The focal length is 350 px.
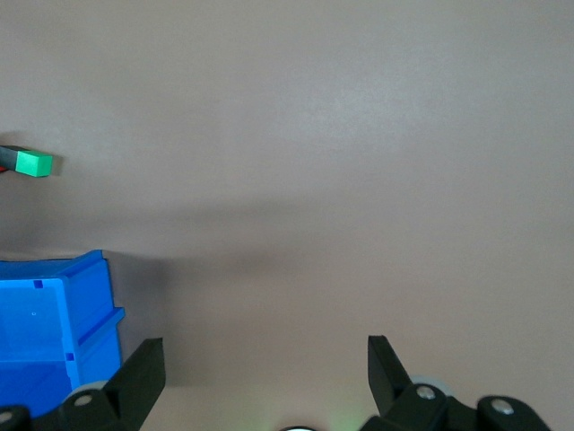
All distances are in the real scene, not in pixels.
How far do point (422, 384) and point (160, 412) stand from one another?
750 mm

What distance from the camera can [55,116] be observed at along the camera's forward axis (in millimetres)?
597

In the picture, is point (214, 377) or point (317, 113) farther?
point (214, 377)

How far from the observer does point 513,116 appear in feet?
1.855

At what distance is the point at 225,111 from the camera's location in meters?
0.584

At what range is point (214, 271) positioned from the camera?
0.638 meters

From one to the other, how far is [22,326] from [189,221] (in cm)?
40.3

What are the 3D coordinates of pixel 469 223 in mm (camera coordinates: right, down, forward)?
(314, 11, 601)

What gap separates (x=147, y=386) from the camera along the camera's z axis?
5.17 inches

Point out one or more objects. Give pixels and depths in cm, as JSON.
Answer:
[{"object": "green cube", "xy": [37, 163], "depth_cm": 56.7}]

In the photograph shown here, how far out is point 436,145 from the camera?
580 mm

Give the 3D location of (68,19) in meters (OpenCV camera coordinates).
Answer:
(-0.363, -0.325, 0.566)

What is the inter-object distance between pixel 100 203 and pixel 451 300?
660mm

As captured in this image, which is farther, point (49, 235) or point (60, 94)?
point (49, 235)

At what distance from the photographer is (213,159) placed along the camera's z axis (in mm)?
600

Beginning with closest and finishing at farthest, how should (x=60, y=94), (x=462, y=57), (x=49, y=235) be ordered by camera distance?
(x=462, y=57)
(x=60, y=94)
(x=49, y=235)

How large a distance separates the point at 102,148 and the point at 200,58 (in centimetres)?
23.2

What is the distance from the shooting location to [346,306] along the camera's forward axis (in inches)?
25.20
